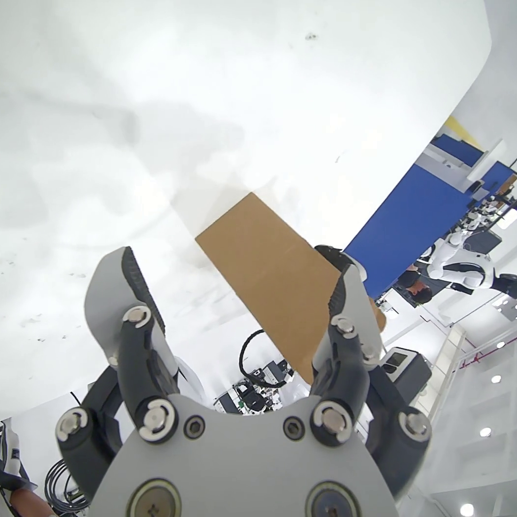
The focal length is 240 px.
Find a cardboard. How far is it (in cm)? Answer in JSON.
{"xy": [281, 279], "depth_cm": 21.0}
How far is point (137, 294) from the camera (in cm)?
9.7
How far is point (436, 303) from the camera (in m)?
6.386
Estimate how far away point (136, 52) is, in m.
0.116
